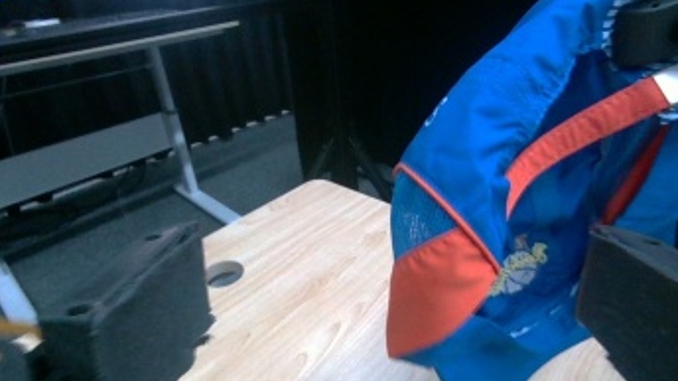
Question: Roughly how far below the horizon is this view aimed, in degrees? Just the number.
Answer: 28

